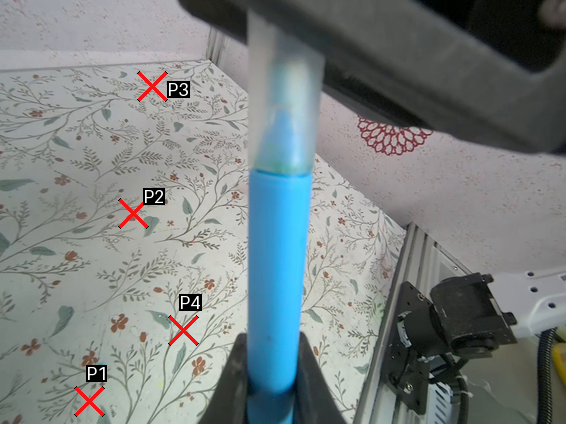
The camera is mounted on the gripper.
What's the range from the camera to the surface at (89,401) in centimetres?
21.0 cm
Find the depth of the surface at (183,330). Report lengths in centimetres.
27.4 cm
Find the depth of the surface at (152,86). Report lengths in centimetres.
50.2 cm
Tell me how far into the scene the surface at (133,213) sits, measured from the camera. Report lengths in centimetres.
32.7 cm
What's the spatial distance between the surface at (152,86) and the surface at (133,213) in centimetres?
32.1 cm
